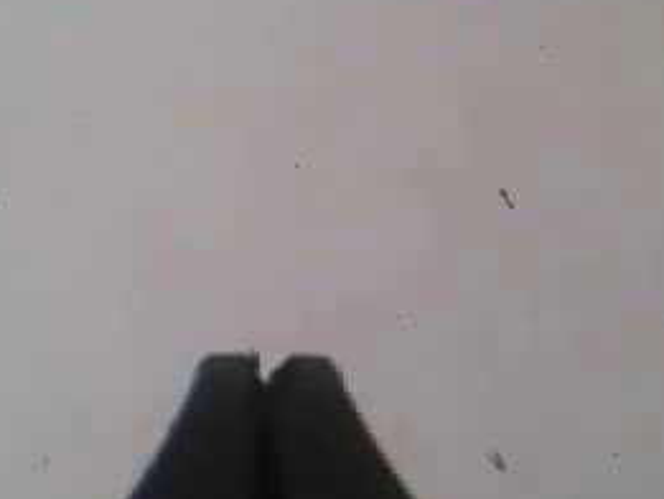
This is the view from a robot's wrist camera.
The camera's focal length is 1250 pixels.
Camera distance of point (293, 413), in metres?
about 0.10 m

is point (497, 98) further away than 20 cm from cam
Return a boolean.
true

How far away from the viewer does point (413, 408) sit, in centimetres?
about 28 cm

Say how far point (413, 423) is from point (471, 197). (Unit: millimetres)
about 71 mm

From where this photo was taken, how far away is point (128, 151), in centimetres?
about 34 cm

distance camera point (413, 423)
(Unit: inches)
about 11 in

